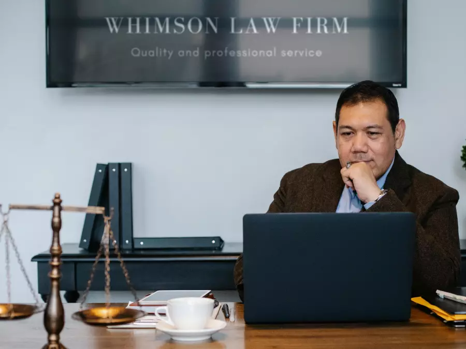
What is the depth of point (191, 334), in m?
3.283
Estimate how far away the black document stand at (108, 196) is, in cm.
443.5
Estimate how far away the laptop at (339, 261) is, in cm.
331.7
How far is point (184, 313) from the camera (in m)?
3.286
